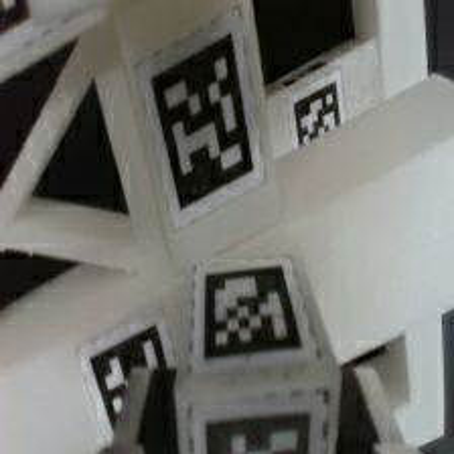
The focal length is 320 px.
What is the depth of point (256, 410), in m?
0.058
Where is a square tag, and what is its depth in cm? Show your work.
Pixel: (252, 313)
Opposite edges: (192, 318), (303, 307)
Size in pixels = √((303 − 192)² + (318 − 307)²) = 112 px
True size ≈ 2.4 cm
Depth = focal length × true size ÷ size in pixels = 320 × 2.4 ÷ 112 = 6.9 cm
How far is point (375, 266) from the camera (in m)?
0.088
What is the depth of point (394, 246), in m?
0.087
